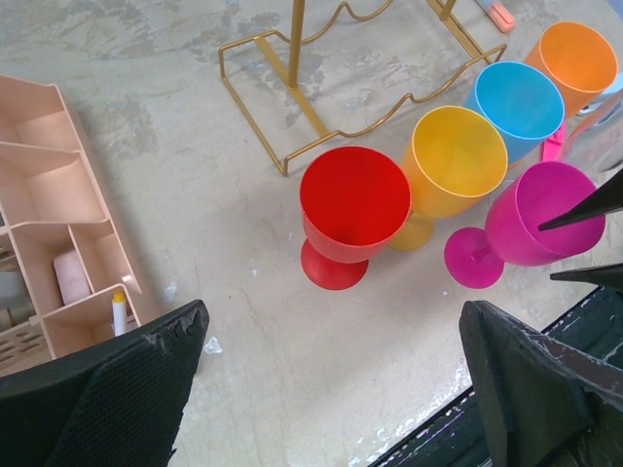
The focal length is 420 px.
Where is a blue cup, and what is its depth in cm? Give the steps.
Pixel: (514, 96)
Edge pixels: (488, 66), (543, 139)
Size in the image = sqrt((543 - 488)^2 + (139 - 66)^2) = 91 px
Physical size ≈ 8.4 cm
Distance = focal length * physical size / size in the image = 420 * 8.4 / 91 = 38.8 cm
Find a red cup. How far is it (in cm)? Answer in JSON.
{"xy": [356, 199], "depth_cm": 37.5}
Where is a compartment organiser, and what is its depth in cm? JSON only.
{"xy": [41, 179], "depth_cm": 40.8}
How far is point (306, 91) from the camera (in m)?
0.523
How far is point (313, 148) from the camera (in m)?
0.501
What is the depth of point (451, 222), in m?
0.504
